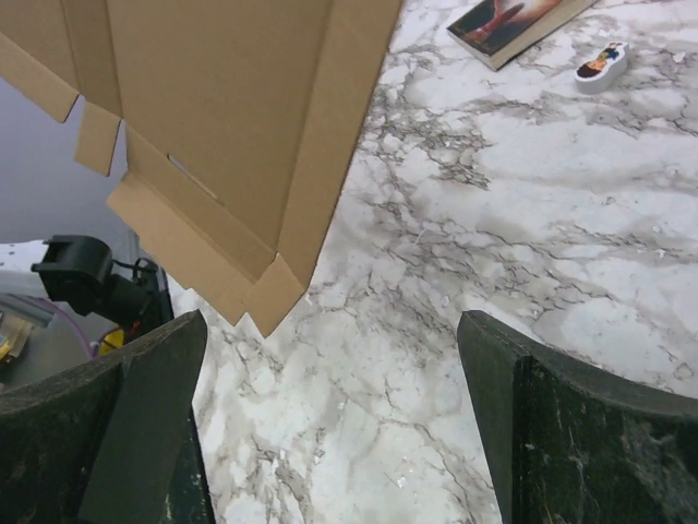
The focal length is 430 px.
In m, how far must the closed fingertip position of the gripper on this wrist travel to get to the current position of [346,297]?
0.275

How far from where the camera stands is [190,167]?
0.779ft

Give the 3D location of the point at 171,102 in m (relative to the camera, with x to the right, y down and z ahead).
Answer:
(-0.092, -0.083, 0.219)

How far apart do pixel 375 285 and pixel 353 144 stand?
0.884 ft

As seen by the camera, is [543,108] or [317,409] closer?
[317,409]

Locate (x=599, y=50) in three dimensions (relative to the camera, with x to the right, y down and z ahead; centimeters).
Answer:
(24.0, -20.6, 41.0)

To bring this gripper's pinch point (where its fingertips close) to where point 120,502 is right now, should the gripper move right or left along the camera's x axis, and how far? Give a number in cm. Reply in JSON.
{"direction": "left", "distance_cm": 4.3}

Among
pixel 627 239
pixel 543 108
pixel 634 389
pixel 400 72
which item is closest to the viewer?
pixel 634 389

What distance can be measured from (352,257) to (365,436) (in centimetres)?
18.4

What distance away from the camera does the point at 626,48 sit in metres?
0.376

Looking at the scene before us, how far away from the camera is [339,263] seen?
1.497 ft

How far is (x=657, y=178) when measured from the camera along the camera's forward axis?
1.019ft

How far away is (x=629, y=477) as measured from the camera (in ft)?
0.203

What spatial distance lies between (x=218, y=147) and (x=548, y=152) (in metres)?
0.295

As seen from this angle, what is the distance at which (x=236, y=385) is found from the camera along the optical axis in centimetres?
44.6

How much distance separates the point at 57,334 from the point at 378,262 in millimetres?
694

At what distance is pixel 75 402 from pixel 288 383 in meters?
0.342

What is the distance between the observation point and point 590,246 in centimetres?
31.2

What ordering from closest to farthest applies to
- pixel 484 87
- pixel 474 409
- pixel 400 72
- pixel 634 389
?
1. pixel 634 389
2. pixel 474 409
3. pixel 484 87
4. pixel 400 72

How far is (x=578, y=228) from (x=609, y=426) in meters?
0.296

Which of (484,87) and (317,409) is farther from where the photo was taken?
(484,87)

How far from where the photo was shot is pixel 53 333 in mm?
805

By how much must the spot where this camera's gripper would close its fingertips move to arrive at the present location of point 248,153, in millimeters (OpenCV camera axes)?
(-42, -70, 53)

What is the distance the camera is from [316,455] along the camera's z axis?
34.8 cm

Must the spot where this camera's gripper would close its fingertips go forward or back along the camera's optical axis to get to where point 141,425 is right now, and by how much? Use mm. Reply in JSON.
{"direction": "back", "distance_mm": 49}

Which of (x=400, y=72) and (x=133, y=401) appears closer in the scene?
(x=133, y=401)

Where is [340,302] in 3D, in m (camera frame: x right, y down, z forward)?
(-0.010, 0.038, 0.425)
